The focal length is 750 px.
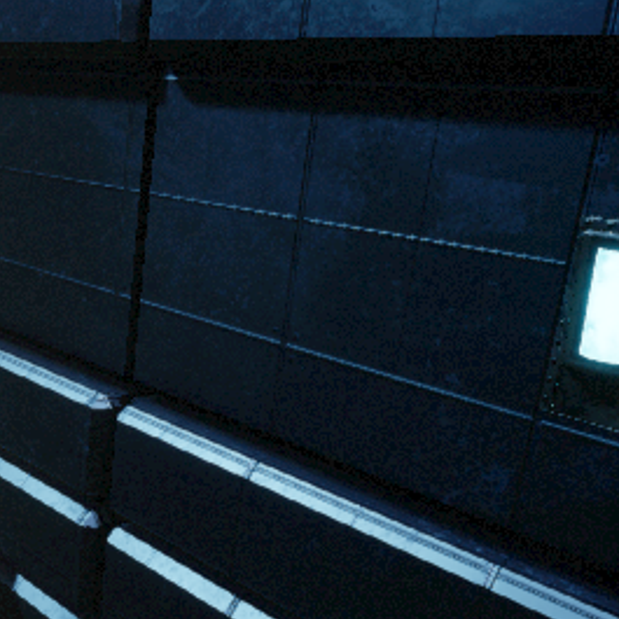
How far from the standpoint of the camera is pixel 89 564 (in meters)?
5.47

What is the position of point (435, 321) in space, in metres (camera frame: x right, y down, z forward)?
(0.62, 0.07, 3.95)

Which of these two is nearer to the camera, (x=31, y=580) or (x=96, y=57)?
(x=96, y=57)

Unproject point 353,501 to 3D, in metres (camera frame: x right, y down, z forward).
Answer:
(0.23, 1.08, 4.19)

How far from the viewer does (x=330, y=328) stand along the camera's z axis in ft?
14.1

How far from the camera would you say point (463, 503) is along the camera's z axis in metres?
3.94

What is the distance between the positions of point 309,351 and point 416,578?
1.36 meters

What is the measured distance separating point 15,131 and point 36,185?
1.65ft

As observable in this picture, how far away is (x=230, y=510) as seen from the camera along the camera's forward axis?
14.9 ft

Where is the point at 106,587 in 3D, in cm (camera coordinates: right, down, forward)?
(-151, 206, 530)

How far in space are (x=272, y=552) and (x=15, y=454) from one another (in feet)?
8.59

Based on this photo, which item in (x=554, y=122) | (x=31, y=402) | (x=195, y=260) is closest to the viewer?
(x=554, y=122)

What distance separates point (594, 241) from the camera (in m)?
3.40

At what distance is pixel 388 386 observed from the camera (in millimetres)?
4125

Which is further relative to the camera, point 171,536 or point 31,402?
point 31,402

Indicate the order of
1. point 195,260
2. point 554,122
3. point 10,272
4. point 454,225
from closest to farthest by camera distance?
point 554,122 < point 454,225 < point 195,260 < point 10,272

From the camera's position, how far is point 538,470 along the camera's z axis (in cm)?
372

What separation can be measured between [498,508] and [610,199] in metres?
1.56

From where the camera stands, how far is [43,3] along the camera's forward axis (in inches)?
203

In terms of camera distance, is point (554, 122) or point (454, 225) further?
point (454, 225)

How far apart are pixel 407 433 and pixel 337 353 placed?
1.93ft

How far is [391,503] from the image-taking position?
13.9ft

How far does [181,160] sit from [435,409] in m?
2.28
